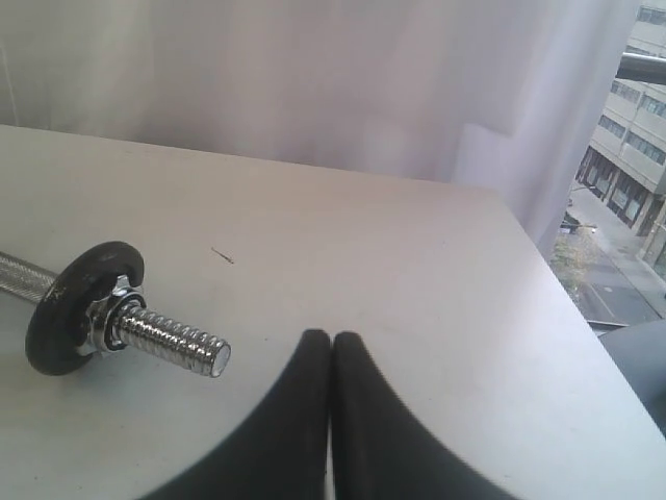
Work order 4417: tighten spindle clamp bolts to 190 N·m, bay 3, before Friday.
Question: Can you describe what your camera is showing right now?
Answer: A dumbbell bar with a threaded chrome end, a collar nut and a small black plate lies on the left of a pale tabletop, with a whitish curtain behind it, a street and building visible at the right, and dark gripper fingers at the bottom.

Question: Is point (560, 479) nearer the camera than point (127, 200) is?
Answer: Yes

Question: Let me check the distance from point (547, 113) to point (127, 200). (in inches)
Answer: 21.9 inches

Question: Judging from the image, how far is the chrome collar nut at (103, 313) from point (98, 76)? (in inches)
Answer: 20.4 inches

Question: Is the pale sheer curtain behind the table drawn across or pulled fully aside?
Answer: Drawn across

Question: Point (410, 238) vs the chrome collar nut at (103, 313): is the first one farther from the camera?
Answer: Yes

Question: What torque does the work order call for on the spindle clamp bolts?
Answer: 190 N·m

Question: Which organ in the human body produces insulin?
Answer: The pancreas

